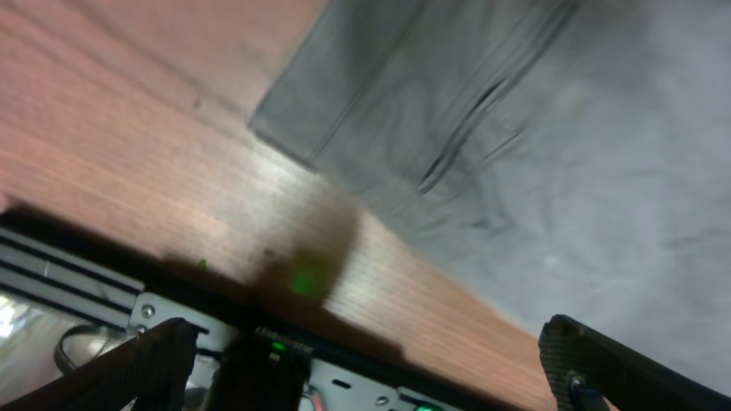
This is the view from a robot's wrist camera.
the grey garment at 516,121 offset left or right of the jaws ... Right by 8.8 centimeters.
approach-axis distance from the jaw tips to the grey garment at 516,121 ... 14.7 centimeters.
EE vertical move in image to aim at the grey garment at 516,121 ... Up.
